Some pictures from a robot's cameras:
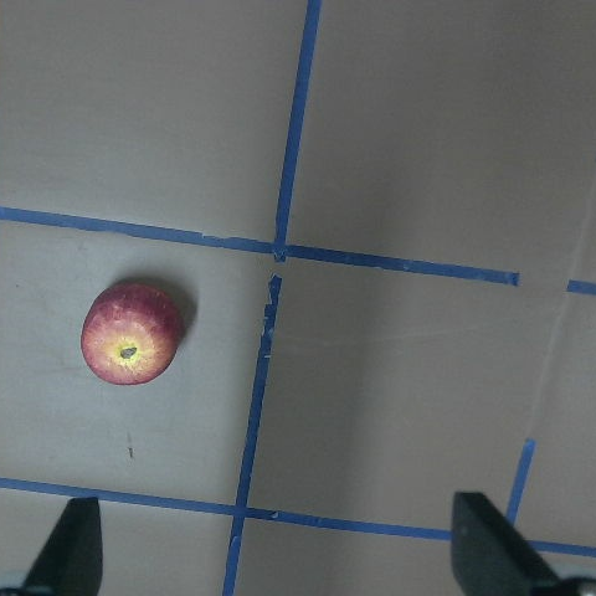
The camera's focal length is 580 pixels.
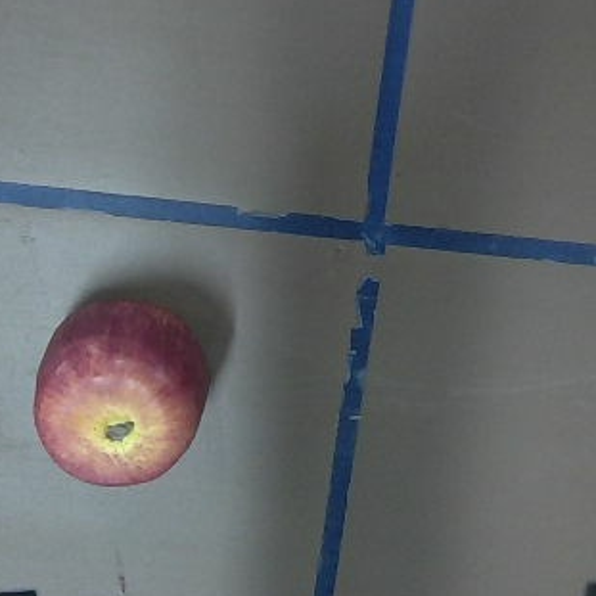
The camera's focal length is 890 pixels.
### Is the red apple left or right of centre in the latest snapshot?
left

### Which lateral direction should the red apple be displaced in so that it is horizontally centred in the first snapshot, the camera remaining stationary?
right

